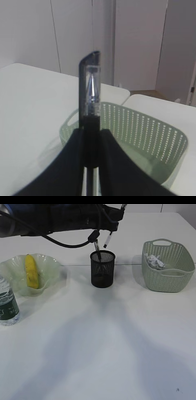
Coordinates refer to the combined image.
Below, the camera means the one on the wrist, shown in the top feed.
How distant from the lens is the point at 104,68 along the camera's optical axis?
171.6cm

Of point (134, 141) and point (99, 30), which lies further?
point (99, 30)

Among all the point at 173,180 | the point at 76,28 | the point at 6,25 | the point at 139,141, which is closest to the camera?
the point at 173,180

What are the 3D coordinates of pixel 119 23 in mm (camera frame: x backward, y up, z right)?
(-1617, 601, 172)

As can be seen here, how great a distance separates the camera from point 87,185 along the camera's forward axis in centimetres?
11.6

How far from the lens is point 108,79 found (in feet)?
6.047

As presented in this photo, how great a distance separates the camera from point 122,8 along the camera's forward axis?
155.4 cm

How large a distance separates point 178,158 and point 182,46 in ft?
4.389

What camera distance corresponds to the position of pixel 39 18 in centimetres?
97.9

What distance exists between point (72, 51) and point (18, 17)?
17.29 inches

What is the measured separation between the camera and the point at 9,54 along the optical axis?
35.09 inches

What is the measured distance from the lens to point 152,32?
1.637m

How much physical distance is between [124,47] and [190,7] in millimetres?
554

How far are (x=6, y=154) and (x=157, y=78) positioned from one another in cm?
164.7

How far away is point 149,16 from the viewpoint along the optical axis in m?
1.574

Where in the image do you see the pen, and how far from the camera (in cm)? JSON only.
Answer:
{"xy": [89, 90], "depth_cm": 11.3}

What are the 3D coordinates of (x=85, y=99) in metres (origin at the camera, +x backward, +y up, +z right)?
(-0.114, -0.001, -0.007)

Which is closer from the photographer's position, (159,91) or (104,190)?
(104,190)
